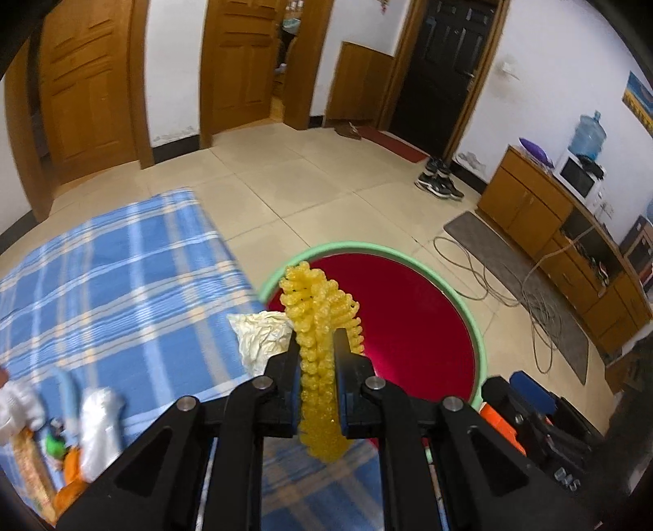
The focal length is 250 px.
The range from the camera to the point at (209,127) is 1.43 m.
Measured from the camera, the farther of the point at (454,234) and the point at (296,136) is the point at (296,136).
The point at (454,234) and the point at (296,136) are 1.43 m apart.
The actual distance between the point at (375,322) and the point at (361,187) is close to 1.23 m.
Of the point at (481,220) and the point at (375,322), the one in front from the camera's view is the point at (375,322).
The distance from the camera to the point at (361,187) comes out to 1.45 m.
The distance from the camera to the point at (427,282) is 0.28 m.
